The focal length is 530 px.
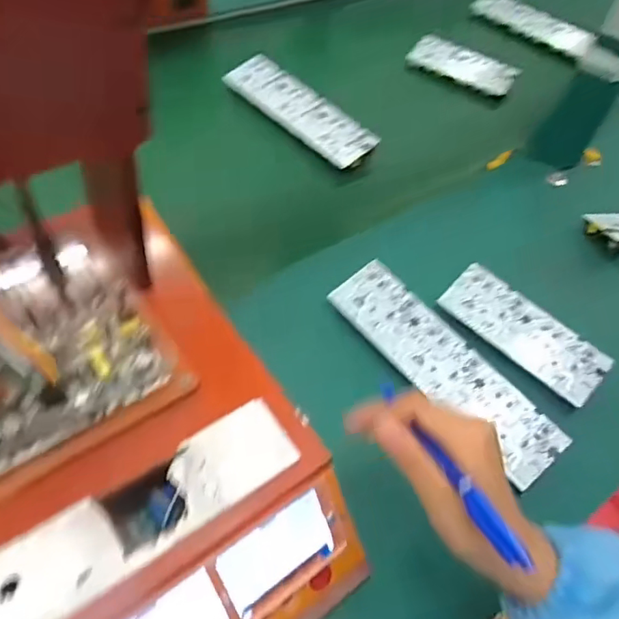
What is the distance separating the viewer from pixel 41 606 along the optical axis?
281 mm

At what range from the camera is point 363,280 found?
0.523 m

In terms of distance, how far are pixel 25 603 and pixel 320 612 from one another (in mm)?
180

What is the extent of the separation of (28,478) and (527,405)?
38.1cm

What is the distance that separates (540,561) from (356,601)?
17.6 centimetres

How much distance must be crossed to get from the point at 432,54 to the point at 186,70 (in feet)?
1.232

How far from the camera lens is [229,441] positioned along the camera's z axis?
0.347 meters

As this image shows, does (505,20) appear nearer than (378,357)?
No

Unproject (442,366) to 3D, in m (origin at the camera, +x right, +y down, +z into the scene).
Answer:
(0.120, 0.051, 0.480)

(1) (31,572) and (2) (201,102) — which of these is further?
(2) (201,102)

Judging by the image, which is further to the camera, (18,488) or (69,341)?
(69,341)

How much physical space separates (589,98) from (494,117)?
170 millimetres

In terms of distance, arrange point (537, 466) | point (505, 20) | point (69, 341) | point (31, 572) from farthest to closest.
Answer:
1. point (505, 20)
2. point (537, 466)
3. point (69, 341)
4. point (31, 572)

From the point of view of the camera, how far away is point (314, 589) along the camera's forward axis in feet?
1.167

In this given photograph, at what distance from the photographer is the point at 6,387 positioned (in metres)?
0.295

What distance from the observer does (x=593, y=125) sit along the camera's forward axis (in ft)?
2.159

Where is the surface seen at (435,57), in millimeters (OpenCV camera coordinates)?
(194, -388, 822)

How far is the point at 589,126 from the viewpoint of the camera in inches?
25.96

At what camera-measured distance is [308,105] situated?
70.2 cm

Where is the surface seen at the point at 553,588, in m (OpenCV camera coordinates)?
(0.144, 0.165, 0.315)

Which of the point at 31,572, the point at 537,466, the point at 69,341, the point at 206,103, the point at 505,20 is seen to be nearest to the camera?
the point at 31,572

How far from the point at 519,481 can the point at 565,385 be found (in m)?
0.107

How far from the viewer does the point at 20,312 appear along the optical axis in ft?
1.034
